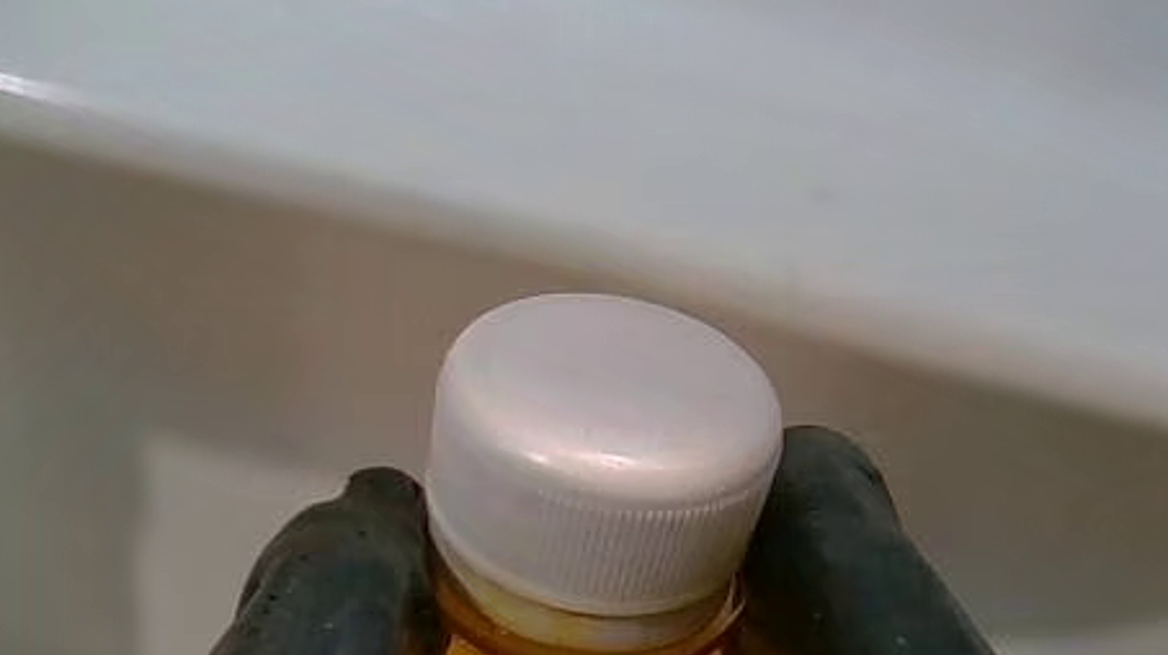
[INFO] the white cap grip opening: 0.026 metres.
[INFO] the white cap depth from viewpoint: 0.075 metres.
